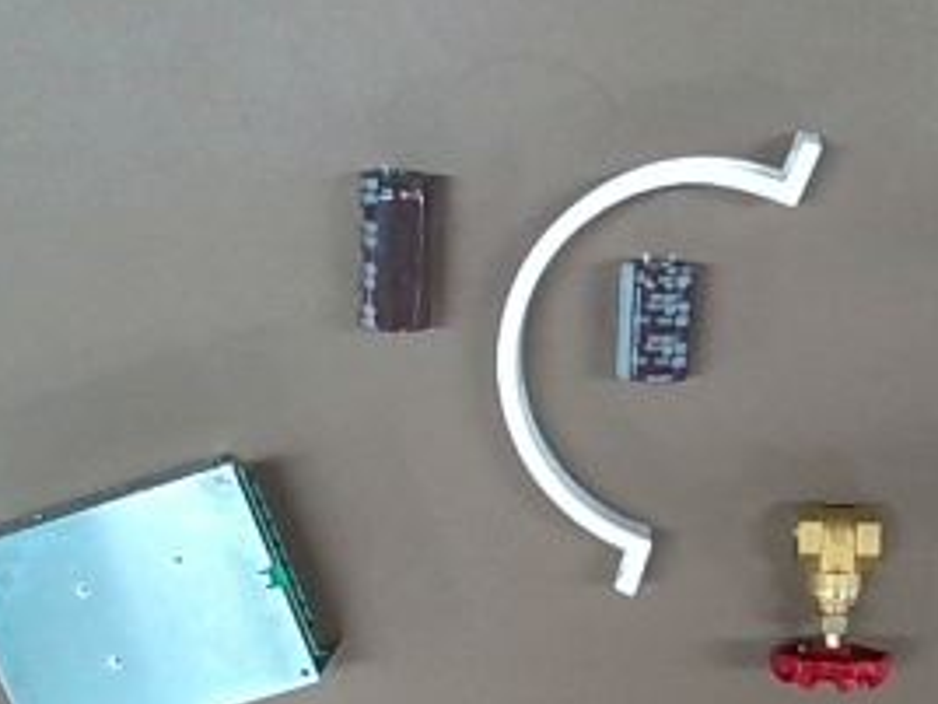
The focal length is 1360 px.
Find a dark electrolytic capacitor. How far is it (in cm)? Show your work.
Pixel: (393, 194)
Edges: (397, 169), (397, 330)
Apparent size = 330 − 169 = 161 px
True size ≈ 6.2 cm
Distance from the camera = focal length × true size / apparent size = 1360 × 6.2 / 161 = 52.4 cm
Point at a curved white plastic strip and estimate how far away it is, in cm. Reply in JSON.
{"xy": [764, 183], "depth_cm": 52.0}
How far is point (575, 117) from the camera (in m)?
0.538
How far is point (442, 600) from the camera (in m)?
0.590
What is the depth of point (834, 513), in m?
0.564
